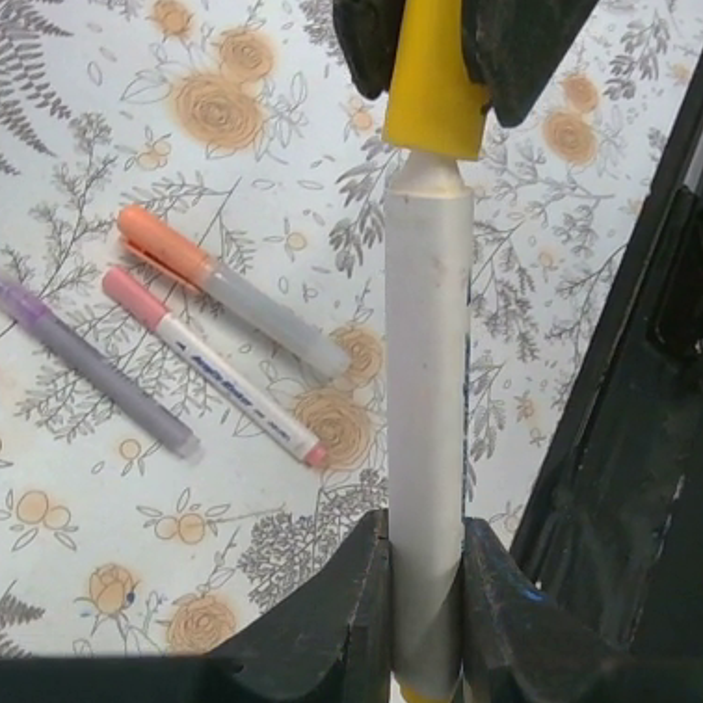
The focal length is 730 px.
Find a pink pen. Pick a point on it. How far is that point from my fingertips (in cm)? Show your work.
Where the fingertips would meet: at (426, 530), depth ≈ 14.9 cm
Pink pen: at (302, 443), depth ≈ 32.9 cm
Forward = object depth - fingertip depth = 32.9 - 14.9 = 18.0 cm
Right of the fingertips ≈ -5.8 cm
Down from the fingertips ≈ -1.7 cm
Straight-line distance = √(forward² + right² + down²) = √(18.0² + (-5.8)² + (-1.7)²) = 19.0 cm
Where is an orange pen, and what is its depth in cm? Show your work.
Position in the image: (147, 235)
Edge pixels: (117, 217), (346, 369)
Apparent span = √((346 - 117)² + (369 - 217)²) = 275 px
Physical span ≈ 11.8 cm
Depth = focal length × physical span / apparent span = 730 × 11.8 / 275 = 31.3 cm
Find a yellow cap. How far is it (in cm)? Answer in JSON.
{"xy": [437, 108], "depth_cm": 9.0}
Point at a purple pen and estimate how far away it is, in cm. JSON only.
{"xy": [12, 296], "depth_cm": 29.3}
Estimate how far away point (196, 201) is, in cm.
34.7
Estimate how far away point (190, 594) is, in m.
0.301
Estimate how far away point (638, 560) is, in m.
0.399
